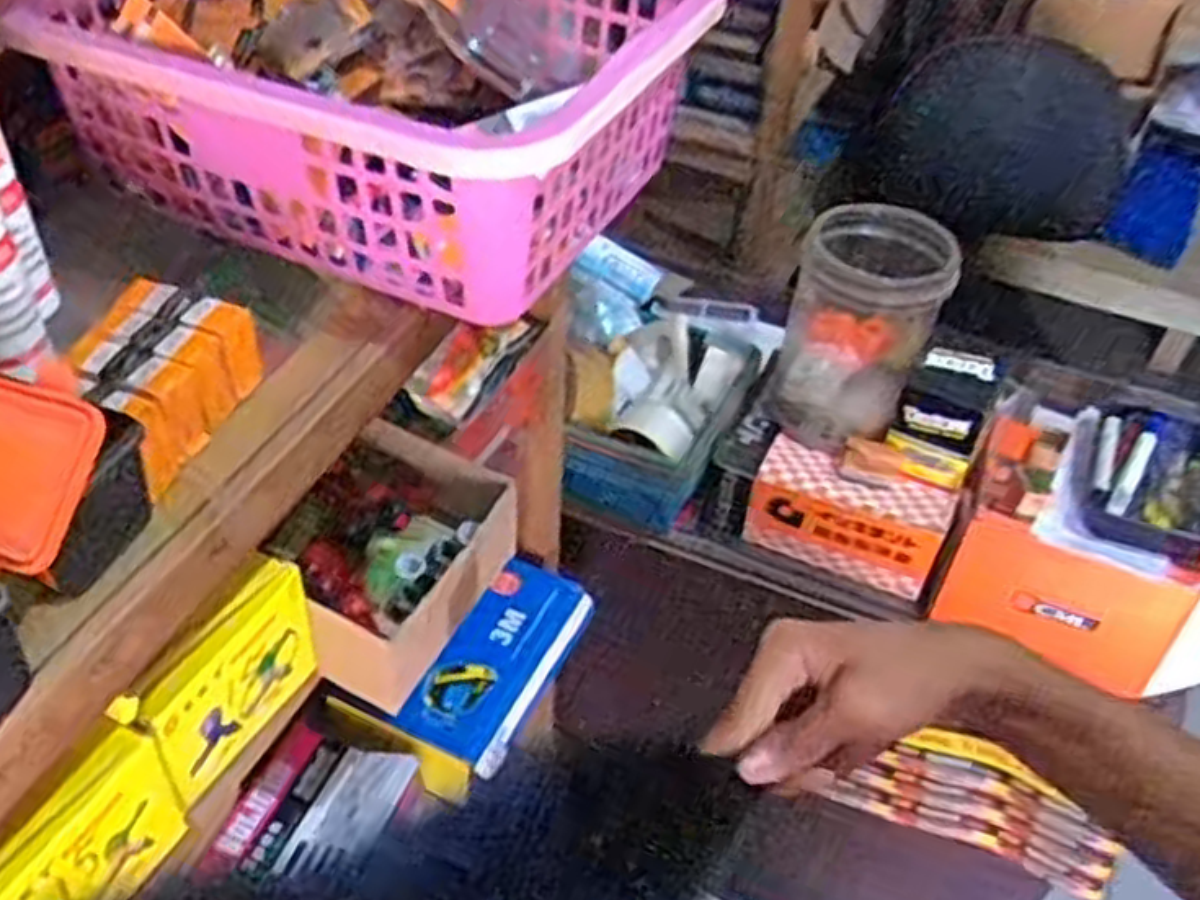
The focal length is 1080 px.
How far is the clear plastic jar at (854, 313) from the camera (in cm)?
105.2
